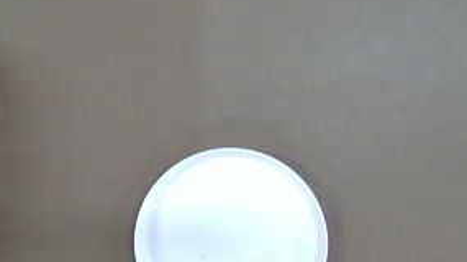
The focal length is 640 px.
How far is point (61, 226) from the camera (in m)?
0.627
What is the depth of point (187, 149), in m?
0.613
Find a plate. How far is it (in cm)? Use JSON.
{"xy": [228, 220], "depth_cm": 61.5}
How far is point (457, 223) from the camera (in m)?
0.614
